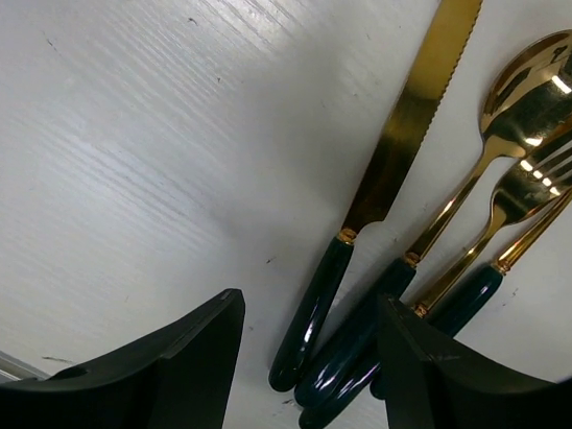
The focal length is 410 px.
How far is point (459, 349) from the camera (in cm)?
9.2
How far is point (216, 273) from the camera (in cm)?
17.5
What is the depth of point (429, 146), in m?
0.158
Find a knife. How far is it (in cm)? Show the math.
Position in the image: (404, 129)
Endpoints: (359, 186), (393, 202)
Size in the image = sqrt((393 - 359)^2 + (202 - 186)^2) = 38 px
Actual size ≈ 1.5 cm
Depth = focal length * actual size / size in the image = 410 * 1.5 / 38 = 16.2 cm
